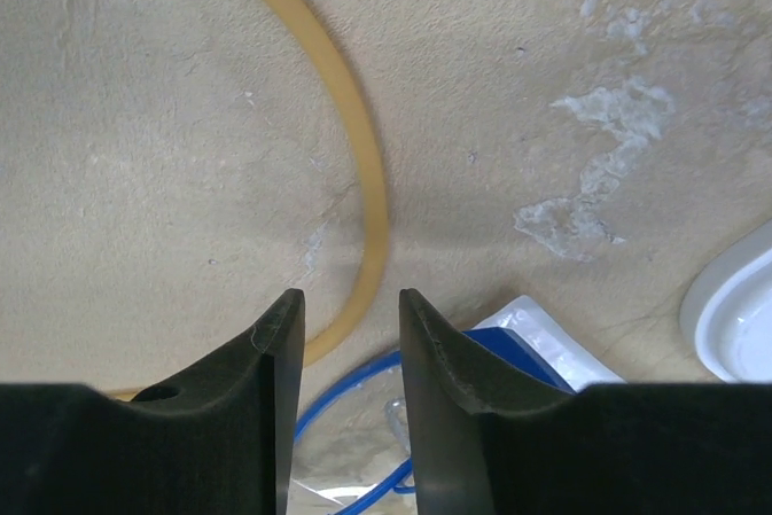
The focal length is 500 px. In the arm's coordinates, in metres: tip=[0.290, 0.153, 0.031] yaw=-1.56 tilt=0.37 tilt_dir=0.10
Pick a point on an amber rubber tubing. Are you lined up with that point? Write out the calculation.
Amber rubber tubing: at (376, 246)
Going straight down, the gripper lands at: (354, 259)
Offset right in the image ≈ 0.007 m
Offset up in the image ≈ 0.006 m
Image right, in the arm's axes = (cos(yaw), sin(yaw)) = (cos(-1.56), sin(-1.56)) = (0.011, -1.000)
Image up, in the arm's axes = (-sin(yaw), cos(yaw)) = (1.000, 0.011)
Move = offset right × image right + offset up × image up = 0.007 × (0.011, -1.000) + 0.006 × (1.000, 0.011) = (0.006, -0.007) m
Target = tip + move = (0.290, 0.153) + (0.006, -0.007) = (0.296, 0.146) m
Length of the move = √(0.006² + (-0.007)²) = 0.009 m
Lined up (within 0.02 m)? 0.009 < 0.02, so yes
